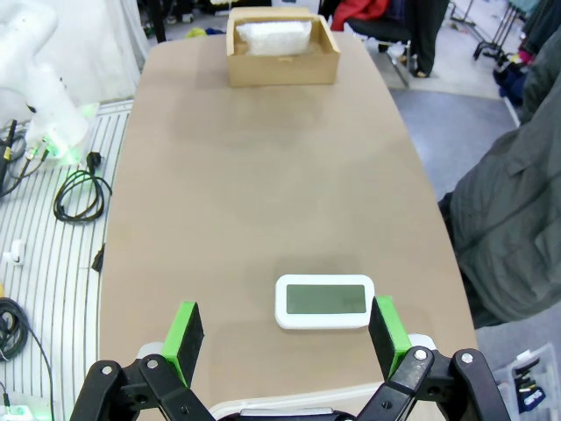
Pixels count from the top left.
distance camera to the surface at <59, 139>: 688 mm
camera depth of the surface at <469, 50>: 2552 mm
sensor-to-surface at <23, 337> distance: 497 mm
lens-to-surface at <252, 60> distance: 614 mm
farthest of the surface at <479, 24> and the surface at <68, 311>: the surface at <479, 24>
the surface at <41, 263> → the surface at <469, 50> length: 3648 mm
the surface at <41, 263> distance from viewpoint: 596 mm
